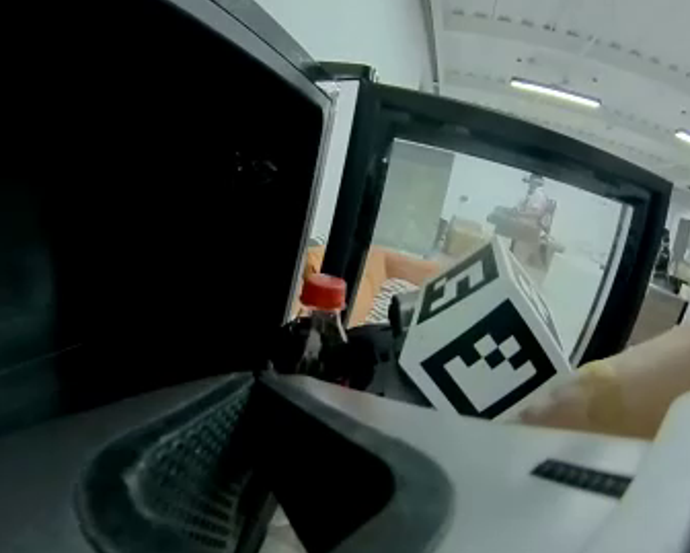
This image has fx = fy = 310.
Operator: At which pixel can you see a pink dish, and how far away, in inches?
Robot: can't see any pink dish
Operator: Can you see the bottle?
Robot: yes
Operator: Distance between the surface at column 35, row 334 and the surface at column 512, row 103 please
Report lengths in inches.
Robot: 242
